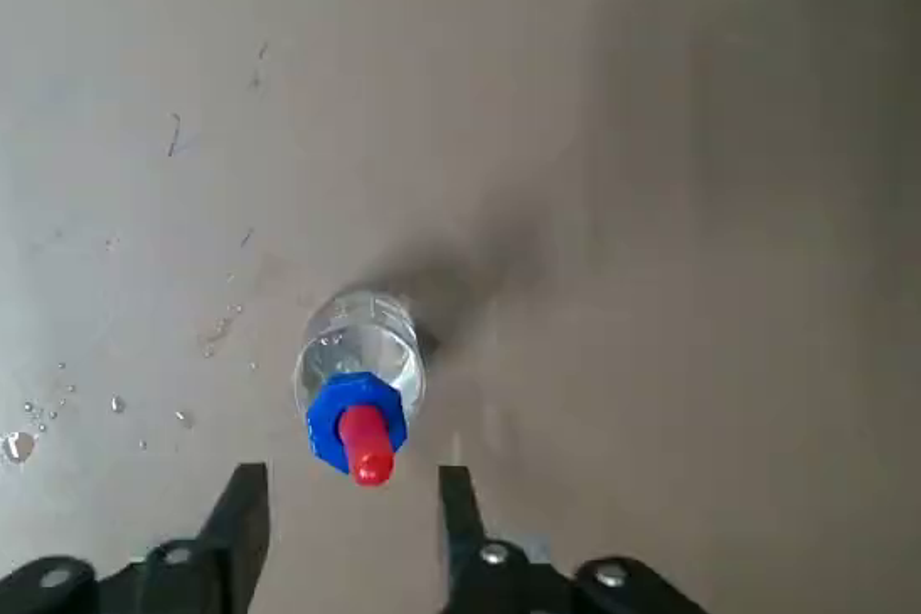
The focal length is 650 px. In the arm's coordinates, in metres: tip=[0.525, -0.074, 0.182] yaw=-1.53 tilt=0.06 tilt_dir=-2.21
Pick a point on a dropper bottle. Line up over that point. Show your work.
Dropper bottle: pixel (359, 386)
Going straight down, the gripper lands at: (357, 390)
Gap right in the image ≈ 0.001 m
Gap up in the image ≈ 0.001 m
Image right, in the arm's axes = (cos(yaw), sin(yaw)) = (cos(-1.53), sin(-1.53)) = (0.041, -0.999)
Image up, in the arm's axes = (-sin(yaw), cos(yaw)) = (0.999, 0.041)
Move = gap right · image right + gap up · image up = 0.001 · (0.041, -0.999) + 0.001 · (0.999, 0.041) = (0.001, -0.001) m
Target = tip + move = (0.525, -0.074) + (0.001, -0.001) = (0.526, -0.075) m
Length of the move = √(0.001² + (-0.001)²) = 0.001 m
Lined up to begin with (within 0.02 m)? 0.001 < 0.02, so yes
